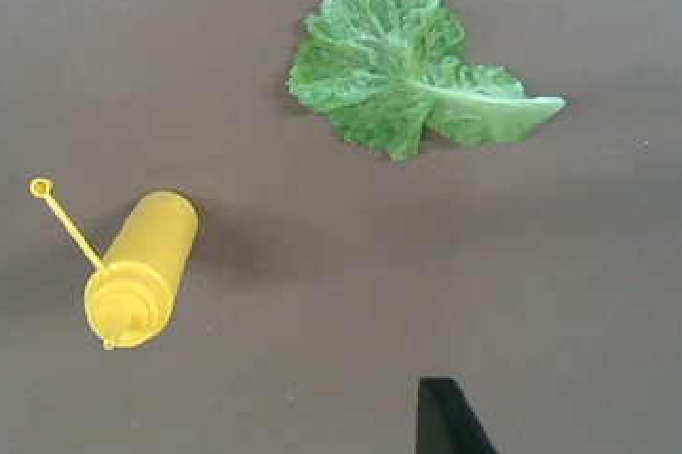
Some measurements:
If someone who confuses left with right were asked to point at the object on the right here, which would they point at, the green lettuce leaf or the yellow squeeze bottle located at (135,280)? the yellow squeeze bottle
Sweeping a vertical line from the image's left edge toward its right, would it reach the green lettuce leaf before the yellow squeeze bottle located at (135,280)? no
